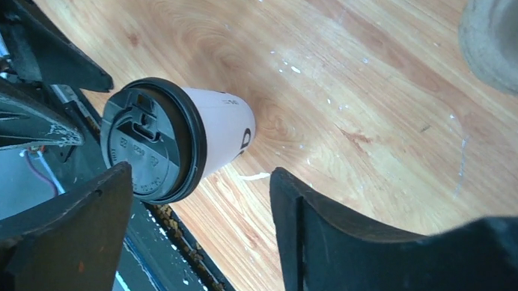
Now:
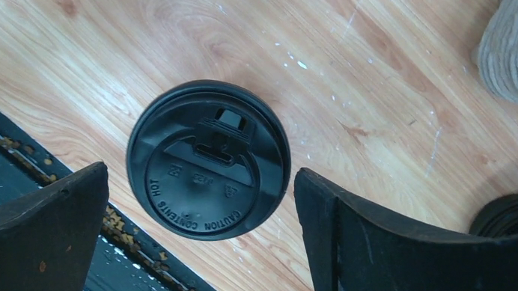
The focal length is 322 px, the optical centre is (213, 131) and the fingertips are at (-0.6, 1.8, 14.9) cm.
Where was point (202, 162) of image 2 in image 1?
[138, 137]
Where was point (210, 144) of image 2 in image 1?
[141, 122]
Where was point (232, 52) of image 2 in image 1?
[236, 63]
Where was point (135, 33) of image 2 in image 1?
[171, 54]
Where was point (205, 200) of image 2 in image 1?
[141, 167]
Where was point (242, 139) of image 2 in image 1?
[154, 119]
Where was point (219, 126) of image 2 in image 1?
[142, 109]
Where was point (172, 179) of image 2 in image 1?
[122, 148]
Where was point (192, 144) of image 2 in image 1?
[130, 122]
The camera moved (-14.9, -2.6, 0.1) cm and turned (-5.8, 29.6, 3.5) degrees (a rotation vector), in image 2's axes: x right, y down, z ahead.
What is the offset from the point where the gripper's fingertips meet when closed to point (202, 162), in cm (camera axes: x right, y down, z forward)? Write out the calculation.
In image 1: (138, 137)
Lens distortion: small
With the camera's turn undone = (138, 137) rotated by (5.8, -29.6, -3.5) degrees = (-85, 113)
Parallax in x = -85 - 202 = -287 px
Pixels from centre = -85 - 213 = -298 px
Depth = (focal length × move right - pixels from centre × move ahead) / parallax = (322 × (-14.9) - (-298) × 0.1) / (-287) = (-4797.8 - (-29.8)) / (-287) = -4768 / (-287) = 16.6 cm
Right of the camera = (x - centre x) × depth / focal length = (202 - 213) × 16.6 / 322 = -0.6 cm
Down from the camera = (y - centre y) × depth / focal length = (162 - 131) × 16.6 / 322 = 1.6 cm
Offset = (right, down, depth) - fingertips = (-0.6, 1.6, 16.6) - (-0.6, 1.8, 14.9) = (0.0, -0.2, 1.7) cm
Between the fingers? maybe
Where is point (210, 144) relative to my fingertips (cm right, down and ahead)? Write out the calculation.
In image 1: (141, 122)
Lens distortion: small
With the camera's turn undone = (141, 122) rotated by (5.8, -29.6, -3.5) degrees = (-83, 92)
Parallax in x = -83 - 210 = -293 px
Pixels from centre = -83 - 213 = -296 px
Depth = (focal length × move right - pixels from centre × move ahead) / parallax = (322 × (-14.9) - (-296) × 0.1) / (-293) = (-4797.8 - (-29.6)) / (-293) = -4768.2 / (-293) = 16.3 cm
Right of the camera = (x - centre x) × depth / focal length = (210 - 213) × 16.3 / 322 = -0.2 cm
Down from the camera = (y - centre y) × depth / focal length = (144 - 131) × 16.3 / 322 = 0.7 cm
Offset = (right, down, depth) - fingertips = (-0.2, 0.7, 16.3) - (-0.6, 1.8, 14.9) = (0.4, -1.1, 1.4) cm
Between the fingers? no
